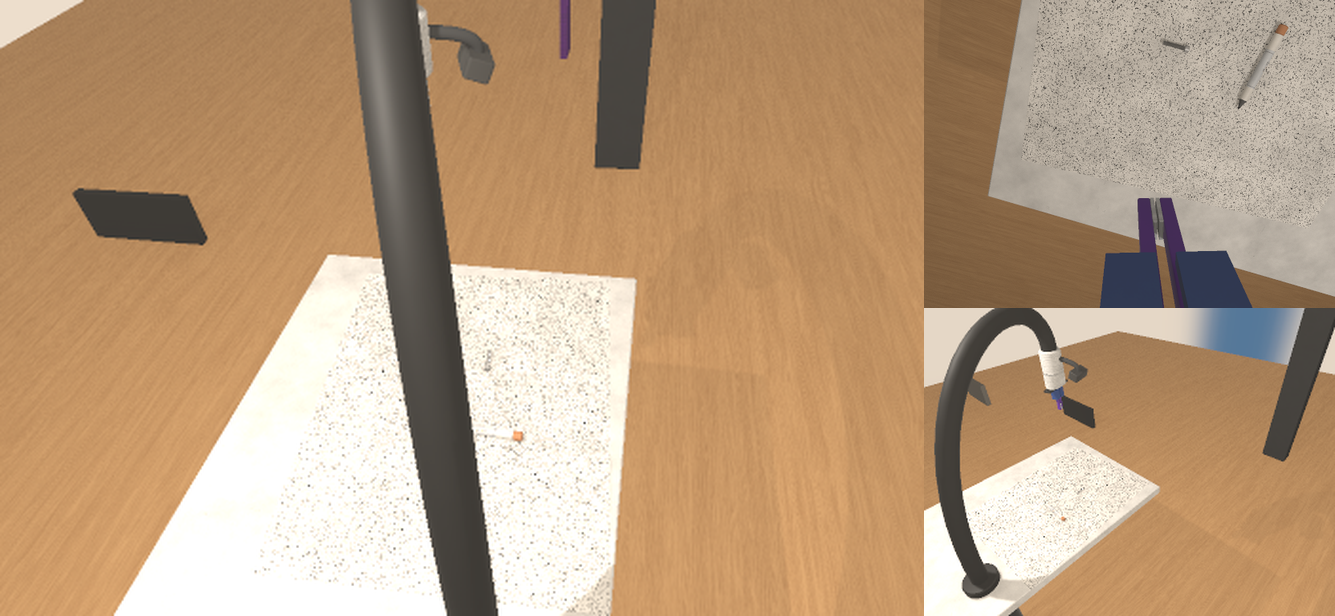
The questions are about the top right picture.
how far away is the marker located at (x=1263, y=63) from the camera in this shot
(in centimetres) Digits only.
37
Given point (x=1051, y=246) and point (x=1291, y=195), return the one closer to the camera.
point (x=1291, y=195)
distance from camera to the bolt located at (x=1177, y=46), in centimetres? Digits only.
36
